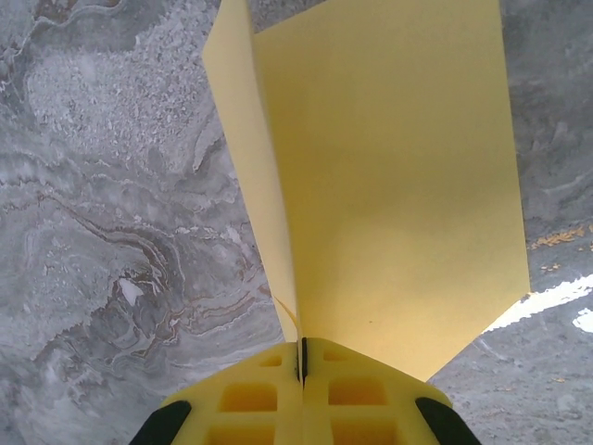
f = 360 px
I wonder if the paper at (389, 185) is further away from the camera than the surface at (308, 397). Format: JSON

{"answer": true}

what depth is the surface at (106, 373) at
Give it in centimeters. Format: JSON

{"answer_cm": 28.9}

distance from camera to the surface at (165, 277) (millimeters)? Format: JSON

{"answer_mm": 199}

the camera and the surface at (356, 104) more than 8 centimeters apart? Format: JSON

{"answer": true}

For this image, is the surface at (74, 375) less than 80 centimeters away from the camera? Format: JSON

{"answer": true}

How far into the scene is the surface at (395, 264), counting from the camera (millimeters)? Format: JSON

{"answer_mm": 121}

